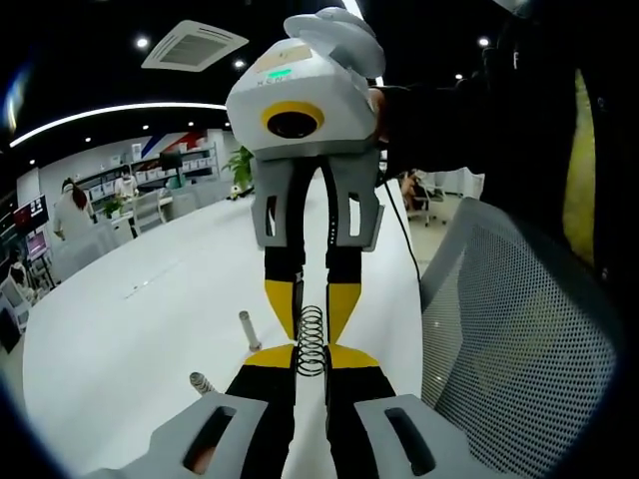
Farther one, the surface at column 195, row 279 or the surface at column 481, row 289? -> The surface at column 195, row 279
The smooth pin @ column 247, row 330 — depth in centimeters? Write numbers in words. -> Twenty-two centimetres
What's the range from the camera to the surface at column 207, row 143 in centimeters? Write numbers in words. -> Five hundred twenty-four centimetres
What's nearer the camera in this picture, the surface at column 480, row 267 or the surface at column 155, row 148? -> The surface at column 480, row 267
Figure out whether the surface at column 192, row 124 or the surface at column 201, row 100 is nearer the camera. -> The surface at column 201, row 100
Give me the direct distance from the smooth pin @ column 247, row 330 to the surface at column 192, row 124. Measure in centimeters. Write numbers in words. -> Six hundred sixty-two centimetres
